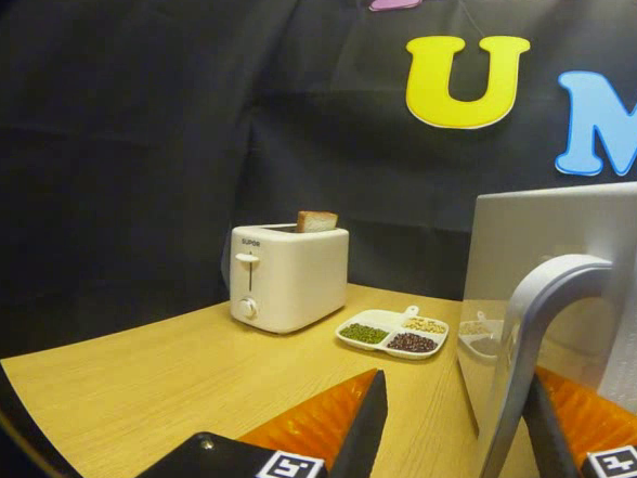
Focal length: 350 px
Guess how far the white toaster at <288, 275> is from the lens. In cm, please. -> 49.8 cm
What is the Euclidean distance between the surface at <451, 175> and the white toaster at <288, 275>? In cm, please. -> 47.6 cm
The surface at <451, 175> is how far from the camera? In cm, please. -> 74.8 cm
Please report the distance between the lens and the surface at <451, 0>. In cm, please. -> 73.5 cm
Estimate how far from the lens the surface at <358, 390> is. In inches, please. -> 4.9 in
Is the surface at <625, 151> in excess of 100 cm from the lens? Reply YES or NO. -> NO
